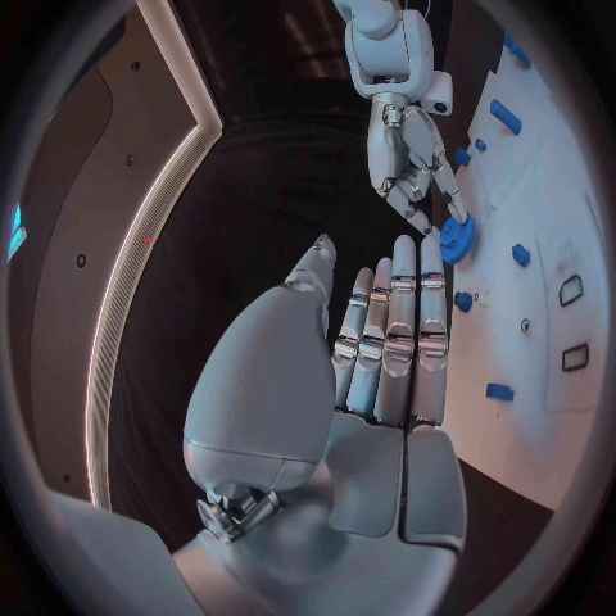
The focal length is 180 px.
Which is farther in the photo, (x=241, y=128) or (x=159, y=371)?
(x=241, y=128)

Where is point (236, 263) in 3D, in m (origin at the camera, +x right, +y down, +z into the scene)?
(-0.311, -0.150, 0.688)

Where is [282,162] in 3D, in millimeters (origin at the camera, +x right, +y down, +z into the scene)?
(-150, -630, 813)

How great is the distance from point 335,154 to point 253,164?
18.59 inches

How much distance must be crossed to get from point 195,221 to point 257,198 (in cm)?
40.4

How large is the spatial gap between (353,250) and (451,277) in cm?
41.7

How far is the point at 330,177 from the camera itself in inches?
28.65

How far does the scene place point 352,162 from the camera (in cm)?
73.8

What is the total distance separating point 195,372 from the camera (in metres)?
0.584

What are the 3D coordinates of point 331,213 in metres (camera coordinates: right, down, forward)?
(0.085, -0.308, 0.671)

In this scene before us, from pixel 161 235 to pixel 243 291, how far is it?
33.92 inches

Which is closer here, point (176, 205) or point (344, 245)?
point (344, 245)

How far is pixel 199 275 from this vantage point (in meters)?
0.710

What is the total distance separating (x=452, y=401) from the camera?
167 millimetres

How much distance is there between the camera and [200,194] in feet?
2.946

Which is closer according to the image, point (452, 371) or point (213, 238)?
point (452, 371)

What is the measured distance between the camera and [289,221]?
0.697 meters

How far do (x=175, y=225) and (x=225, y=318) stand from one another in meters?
0.749

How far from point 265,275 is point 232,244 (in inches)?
8.95

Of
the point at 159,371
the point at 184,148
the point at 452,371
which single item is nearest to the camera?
the point at 452,371

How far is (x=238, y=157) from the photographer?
3.033ft

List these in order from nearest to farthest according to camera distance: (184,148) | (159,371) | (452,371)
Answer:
(452,371), (159,371), (184,148)

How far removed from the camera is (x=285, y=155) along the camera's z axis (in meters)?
0.827
